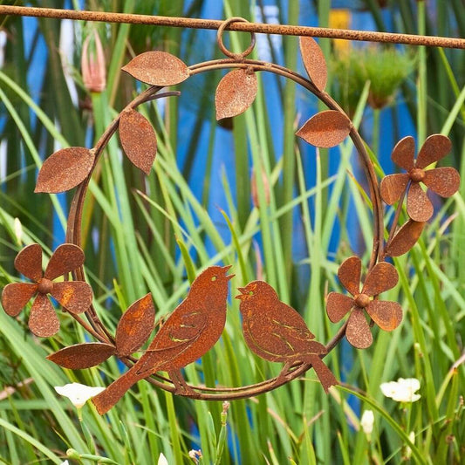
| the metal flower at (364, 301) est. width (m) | 0.070 |
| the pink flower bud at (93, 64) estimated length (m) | 0.086 |
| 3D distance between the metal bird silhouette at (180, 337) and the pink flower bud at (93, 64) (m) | 0.602 |
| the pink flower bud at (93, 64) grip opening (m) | 0.033 |
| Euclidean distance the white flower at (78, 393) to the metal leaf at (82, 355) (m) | 0.142 |
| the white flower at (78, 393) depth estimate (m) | 1.078 |
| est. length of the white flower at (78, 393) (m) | 0.051 |
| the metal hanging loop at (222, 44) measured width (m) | 0.037 |
